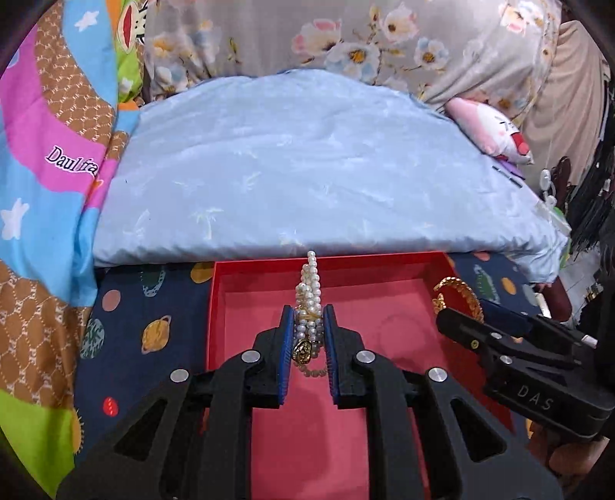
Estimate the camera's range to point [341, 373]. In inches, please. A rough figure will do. 3 inches
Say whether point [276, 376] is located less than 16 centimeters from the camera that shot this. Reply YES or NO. YES
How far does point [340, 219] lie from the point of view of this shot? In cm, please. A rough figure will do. 27 centimeters
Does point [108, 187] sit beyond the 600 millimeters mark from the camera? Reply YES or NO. NO
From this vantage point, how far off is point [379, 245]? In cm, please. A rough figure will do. 25 centimeters
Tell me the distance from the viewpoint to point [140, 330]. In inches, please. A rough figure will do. 7 inches
